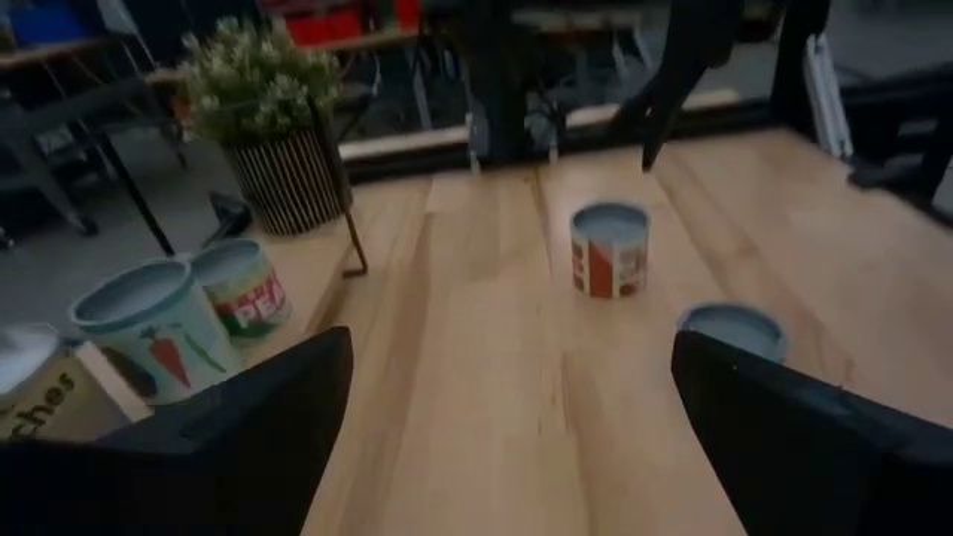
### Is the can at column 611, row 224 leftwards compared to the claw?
No.

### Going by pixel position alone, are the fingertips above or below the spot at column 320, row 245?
Below.

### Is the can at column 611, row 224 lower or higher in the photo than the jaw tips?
Higher.

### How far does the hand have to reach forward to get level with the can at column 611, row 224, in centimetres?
About 29 centimetres.

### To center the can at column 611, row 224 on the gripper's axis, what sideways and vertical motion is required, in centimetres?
10 centimetres to the right, 4 centimetres down.

